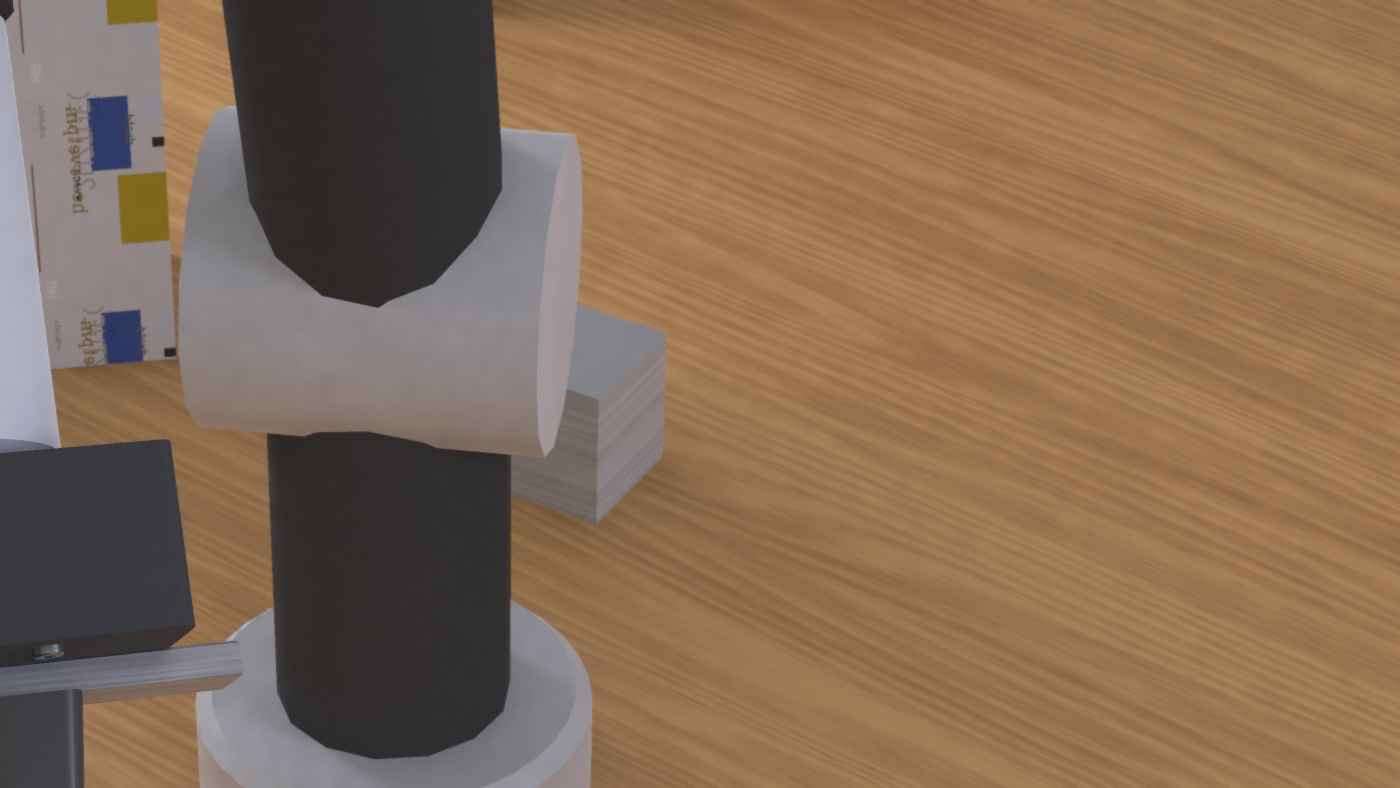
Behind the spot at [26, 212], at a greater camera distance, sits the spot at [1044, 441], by 0.484 metres.
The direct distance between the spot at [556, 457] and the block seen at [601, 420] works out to 0.020 metres.
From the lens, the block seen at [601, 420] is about 1.074 metres away.
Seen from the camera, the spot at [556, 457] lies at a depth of 1.087 metres.
